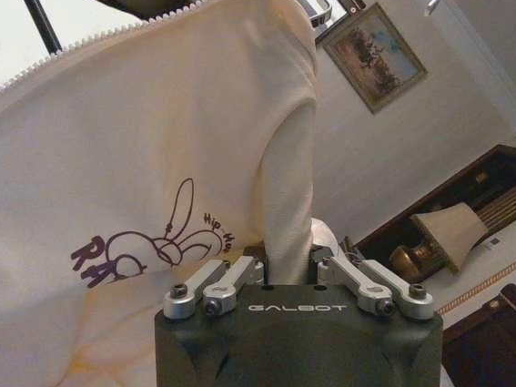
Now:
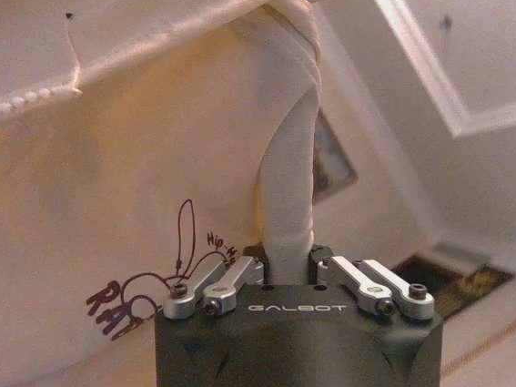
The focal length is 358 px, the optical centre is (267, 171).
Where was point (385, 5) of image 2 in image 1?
out of view
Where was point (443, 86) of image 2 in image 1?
out of view
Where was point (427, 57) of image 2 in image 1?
out of view
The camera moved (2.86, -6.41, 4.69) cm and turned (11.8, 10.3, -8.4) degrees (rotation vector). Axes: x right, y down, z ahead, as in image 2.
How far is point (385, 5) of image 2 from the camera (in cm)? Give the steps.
Match in image 1: out of view, so can't triangulate
Depth by eye ~ 186.7 cm
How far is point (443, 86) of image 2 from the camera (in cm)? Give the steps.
Match in image 1: out of view, so can't triangulate
Depth by eye ~ 188.7 cm
